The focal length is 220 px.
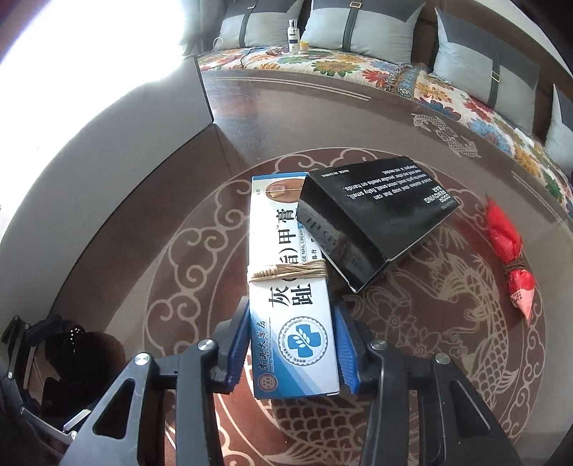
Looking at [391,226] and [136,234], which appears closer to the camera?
[391,226]

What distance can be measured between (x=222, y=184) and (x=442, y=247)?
18.9cm

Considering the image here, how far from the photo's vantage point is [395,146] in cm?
19.9

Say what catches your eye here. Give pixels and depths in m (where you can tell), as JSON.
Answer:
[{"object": "red wrapped packet", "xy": [510, 251]}, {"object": "black rectangular carton", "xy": [372, 218], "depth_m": 0.090}, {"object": "white-and-blue cardboard ointment box", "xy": [292, 286], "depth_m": 0.108}]

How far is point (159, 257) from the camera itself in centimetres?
15.1

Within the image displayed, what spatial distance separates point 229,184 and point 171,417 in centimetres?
18.7

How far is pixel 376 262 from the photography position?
0.276ft

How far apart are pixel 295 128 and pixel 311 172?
0.492ft

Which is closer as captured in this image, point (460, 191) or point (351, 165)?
point (351, 165)

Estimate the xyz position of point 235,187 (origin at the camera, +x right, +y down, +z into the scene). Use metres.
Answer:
(-0.046, -0.050, 0.179)

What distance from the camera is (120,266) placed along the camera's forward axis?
5.86 inches

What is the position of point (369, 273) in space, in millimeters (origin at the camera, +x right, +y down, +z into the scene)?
(34, 12, 90)

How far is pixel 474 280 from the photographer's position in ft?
0.406

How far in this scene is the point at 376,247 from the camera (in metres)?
0.081

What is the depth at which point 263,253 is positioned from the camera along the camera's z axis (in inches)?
4.68

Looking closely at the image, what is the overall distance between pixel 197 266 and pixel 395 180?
140 mm

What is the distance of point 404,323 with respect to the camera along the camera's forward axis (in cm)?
11.7

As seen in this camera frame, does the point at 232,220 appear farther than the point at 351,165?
Yes
